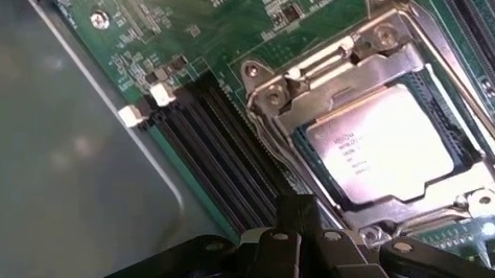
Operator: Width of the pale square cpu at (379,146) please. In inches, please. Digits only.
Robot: 1.7
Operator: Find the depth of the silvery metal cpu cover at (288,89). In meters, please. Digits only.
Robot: 0.154
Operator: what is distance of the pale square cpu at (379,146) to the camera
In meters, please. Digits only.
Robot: 0.148
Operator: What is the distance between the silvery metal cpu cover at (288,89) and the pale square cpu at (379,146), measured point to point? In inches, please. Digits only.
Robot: 1.5
